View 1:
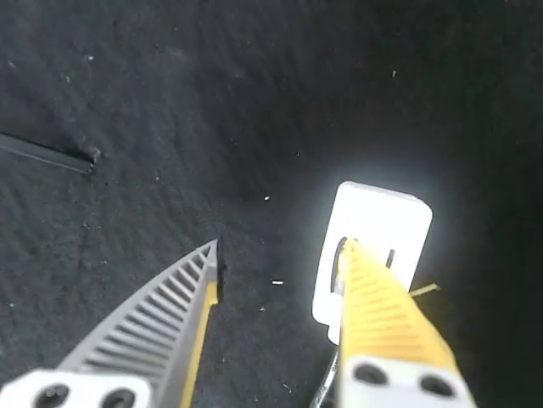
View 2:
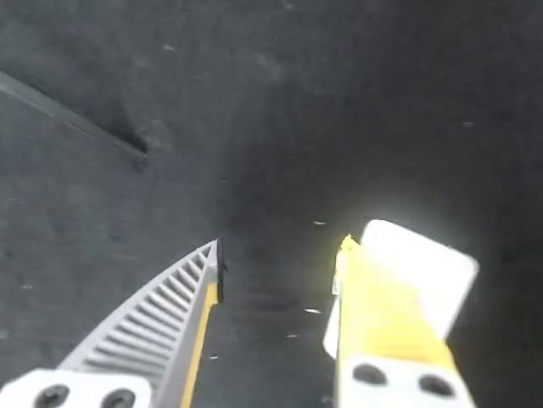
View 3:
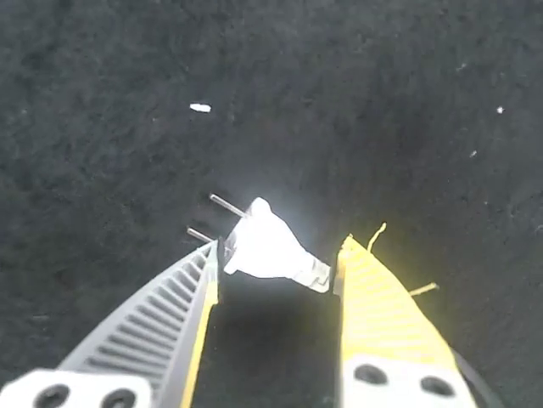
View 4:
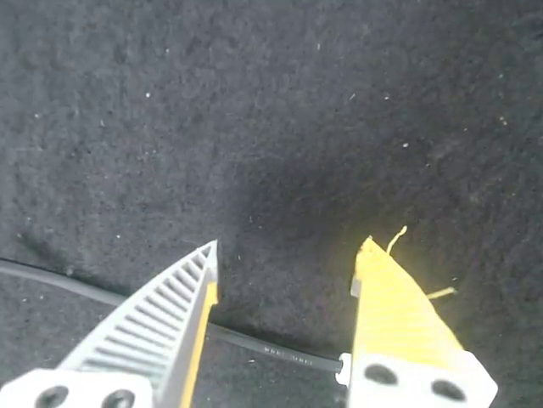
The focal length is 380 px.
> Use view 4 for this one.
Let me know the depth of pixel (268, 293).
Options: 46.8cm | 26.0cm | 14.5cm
14.5cm
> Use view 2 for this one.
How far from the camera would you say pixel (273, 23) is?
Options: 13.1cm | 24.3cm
13.1cm
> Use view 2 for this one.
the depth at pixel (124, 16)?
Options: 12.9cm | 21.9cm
12.9cm
